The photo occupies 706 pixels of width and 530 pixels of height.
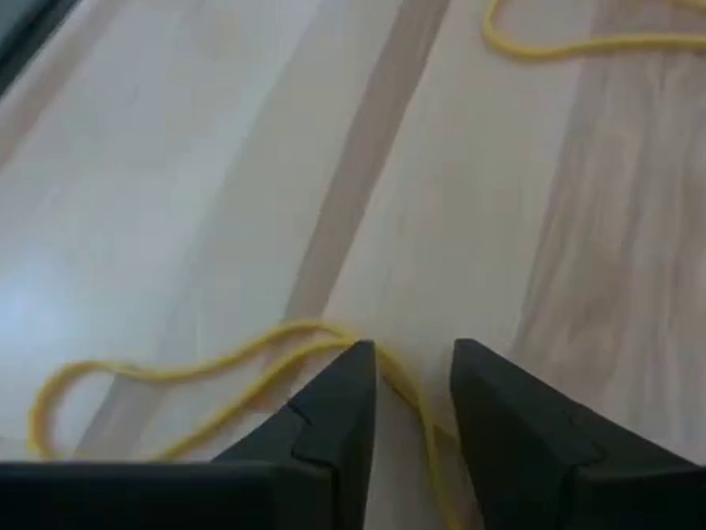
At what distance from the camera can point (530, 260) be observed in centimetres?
12.0

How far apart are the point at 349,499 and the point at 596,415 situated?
36mm

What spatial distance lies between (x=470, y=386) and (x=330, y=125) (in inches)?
3.47

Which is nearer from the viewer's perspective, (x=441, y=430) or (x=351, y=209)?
(x=441, y=430)

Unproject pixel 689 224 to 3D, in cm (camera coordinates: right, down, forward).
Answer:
(8.0, -1.0, 11.7)

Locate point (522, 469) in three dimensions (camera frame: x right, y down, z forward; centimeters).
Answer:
(2.4, 2.9, 7.0)

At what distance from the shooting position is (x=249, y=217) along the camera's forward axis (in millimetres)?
139

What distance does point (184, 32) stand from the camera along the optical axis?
0.175 m

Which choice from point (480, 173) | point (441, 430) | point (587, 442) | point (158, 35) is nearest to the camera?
point (587, 442)

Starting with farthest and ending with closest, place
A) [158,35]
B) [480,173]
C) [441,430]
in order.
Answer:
1. [158,35]
2. [480,173]
3. [441,430]

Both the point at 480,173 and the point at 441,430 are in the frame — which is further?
the point at 480,173

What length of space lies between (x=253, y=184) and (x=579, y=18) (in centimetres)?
10.8

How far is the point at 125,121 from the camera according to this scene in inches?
6.36

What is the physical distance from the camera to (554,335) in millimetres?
112

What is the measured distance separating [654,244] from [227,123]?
121 millimetres

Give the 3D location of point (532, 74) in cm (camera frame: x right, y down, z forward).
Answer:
(5.1, -5.4, 14.3)

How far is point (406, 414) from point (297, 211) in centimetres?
6.0

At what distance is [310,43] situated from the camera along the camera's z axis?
6.41 inches

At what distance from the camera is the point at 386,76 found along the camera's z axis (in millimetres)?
152

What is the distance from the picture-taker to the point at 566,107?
5.39 inches

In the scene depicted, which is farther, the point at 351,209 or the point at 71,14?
the point at 71,14

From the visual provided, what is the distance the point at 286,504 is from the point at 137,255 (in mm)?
118

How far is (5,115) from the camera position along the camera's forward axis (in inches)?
6.76
